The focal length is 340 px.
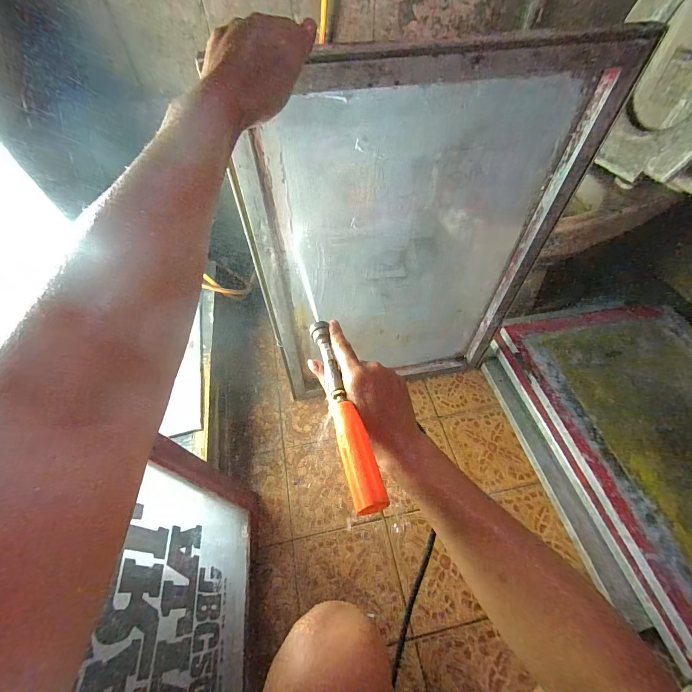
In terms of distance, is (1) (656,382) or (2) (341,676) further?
(1) (656,382)

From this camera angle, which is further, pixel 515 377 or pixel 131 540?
pixel 515 377

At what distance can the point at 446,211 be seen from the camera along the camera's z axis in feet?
1.814

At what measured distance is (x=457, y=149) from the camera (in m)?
0.471

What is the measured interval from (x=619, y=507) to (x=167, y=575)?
2.608ft

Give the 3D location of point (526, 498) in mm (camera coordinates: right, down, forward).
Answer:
(398, 337, 746)

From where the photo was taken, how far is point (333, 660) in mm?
299

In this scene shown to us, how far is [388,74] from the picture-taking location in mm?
361

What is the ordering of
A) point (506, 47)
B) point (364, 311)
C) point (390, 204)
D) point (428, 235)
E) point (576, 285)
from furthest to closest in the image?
point (576, 285)
point (364, 311)
point (428, 235)
point (390, 204)
point (506, 47)

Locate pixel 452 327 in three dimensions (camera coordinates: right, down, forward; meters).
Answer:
(0.258, -0.046, 0.823)

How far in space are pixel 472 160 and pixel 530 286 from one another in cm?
69.3

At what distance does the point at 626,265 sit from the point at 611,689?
105.0cm

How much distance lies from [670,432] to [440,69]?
884mm

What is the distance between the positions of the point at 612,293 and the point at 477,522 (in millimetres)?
1025

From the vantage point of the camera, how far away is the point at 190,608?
1.458 ft

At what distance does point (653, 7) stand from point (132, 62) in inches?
46.77

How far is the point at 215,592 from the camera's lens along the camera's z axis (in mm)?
512

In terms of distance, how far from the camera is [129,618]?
13.71 inches

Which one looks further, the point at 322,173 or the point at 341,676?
the point at 322,173

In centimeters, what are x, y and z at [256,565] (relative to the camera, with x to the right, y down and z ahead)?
(-17.9, 44.1, 68.0)

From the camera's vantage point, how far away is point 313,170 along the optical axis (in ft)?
1.496

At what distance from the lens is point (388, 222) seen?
54.8cm

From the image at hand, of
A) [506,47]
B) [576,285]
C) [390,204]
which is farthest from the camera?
[576,285]
